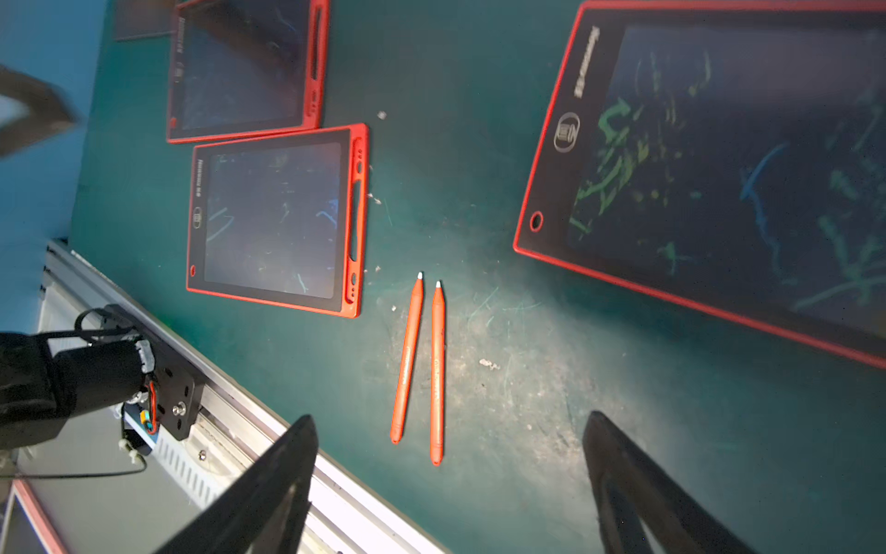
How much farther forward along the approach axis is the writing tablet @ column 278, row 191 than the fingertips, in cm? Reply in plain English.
For the fingertips to be even with the writing tablet @ column 278, row 191, the arm must advance 21.5 centimetres.

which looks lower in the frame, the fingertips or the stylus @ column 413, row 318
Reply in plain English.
The fingertips are lower in the frame.

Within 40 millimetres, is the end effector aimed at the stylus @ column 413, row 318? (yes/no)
no

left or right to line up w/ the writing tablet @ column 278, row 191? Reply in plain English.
To grasp the writing tablet @ column 278, row 191, the jaws have to slide left.

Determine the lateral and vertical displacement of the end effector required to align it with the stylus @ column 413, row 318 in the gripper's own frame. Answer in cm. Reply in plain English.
Aligning the claw with the stylus @ column 413, row 318 in the gripper frame takes 2.3 centimetres to the left and 4.9 centimetres down.

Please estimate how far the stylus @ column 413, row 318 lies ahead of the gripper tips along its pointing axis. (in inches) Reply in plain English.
The forward offset of the stylus @ column 413, row 318 from the gripper's fingertips along the gripper's axis is 4.8 inches.

